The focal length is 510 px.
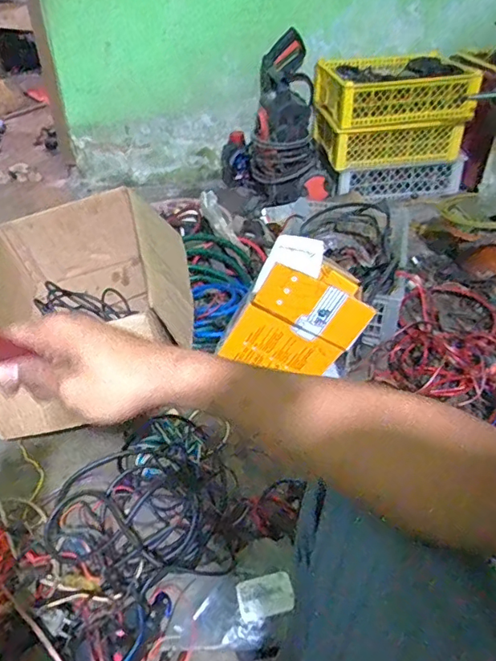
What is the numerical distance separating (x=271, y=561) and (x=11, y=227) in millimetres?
974

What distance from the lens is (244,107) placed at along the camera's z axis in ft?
5.487

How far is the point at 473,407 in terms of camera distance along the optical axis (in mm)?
1046

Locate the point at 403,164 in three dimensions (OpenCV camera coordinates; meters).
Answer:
(0.487, -0.525, 1.600)

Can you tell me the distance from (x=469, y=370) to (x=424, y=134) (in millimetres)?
824

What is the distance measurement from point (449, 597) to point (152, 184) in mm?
1640

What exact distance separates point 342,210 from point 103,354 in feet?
3.627

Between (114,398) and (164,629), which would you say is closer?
(114,398)

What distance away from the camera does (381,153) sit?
1560 mm

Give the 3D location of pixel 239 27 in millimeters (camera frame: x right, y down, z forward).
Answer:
(-26, -941, 1534)

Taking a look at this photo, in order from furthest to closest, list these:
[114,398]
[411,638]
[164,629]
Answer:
[164,629] > [411,638] > [114,398]

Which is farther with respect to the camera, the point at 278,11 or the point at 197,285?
the point at 278,11

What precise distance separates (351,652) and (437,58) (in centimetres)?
163.2

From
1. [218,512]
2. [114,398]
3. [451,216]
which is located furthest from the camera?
[451,216]

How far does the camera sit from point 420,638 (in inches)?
14.78

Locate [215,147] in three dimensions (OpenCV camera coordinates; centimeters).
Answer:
(-11.5, -64.5, 176.1)

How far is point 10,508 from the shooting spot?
2.771 ft

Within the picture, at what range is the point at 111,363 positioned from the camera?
340mm

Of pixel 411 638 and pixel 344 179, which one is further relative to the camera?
pixel 344 179

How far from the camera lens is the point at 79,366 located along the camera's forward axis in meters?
0.338

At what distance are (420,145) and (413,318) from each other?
0.669 meters

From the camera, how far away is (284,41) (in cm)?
148.8

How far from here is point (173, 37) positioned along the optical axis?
1529mm
